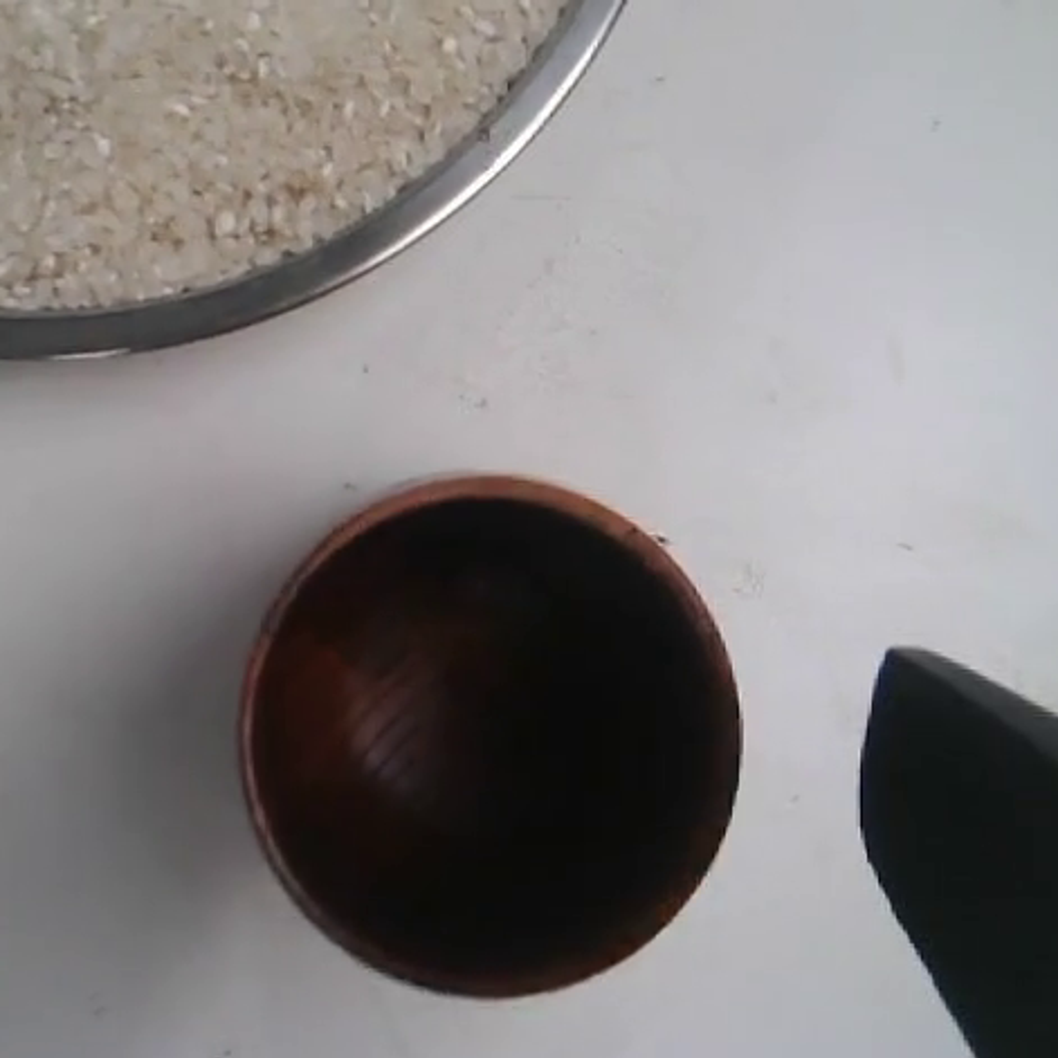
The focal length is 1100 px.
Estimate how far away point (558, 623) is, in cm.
20.9
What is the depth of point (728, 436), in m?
0.23
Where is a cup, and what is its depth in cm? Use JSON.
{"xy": [493, 731], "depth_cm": 21.2}
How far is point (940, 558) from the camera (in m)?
0.23
